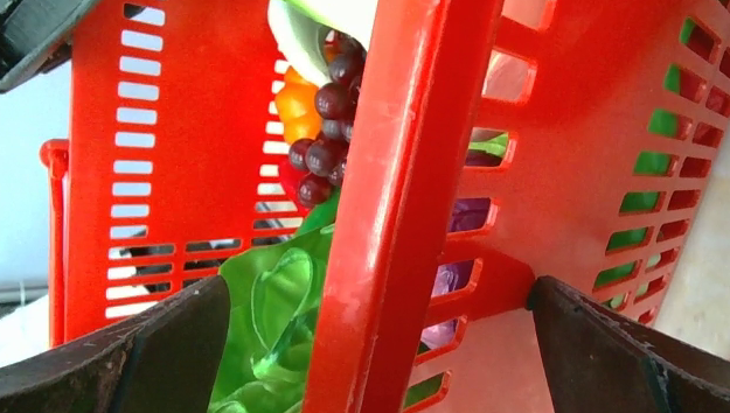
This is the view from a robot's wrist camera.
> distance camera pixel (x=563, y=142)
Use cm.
12.2
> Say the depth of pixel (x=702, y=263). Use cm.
24.3
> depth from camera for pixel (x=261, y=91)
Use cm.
37.2
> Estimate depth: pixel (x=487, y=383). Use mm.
136
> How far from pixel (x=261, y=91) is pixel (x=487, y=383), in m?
0.291
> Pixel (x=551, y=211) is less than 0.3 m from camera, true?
Yes.
